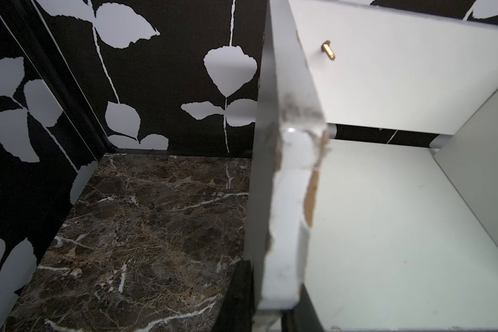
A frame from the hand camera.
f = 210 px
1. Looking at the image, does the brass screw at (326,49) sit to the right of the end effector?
Yes
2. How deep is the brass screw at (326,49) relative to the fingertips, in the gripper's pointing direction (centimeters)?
~9.0 cm
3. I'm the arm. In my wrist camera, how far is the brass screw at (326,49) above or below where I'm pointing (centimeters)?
Up by 8.4 cm
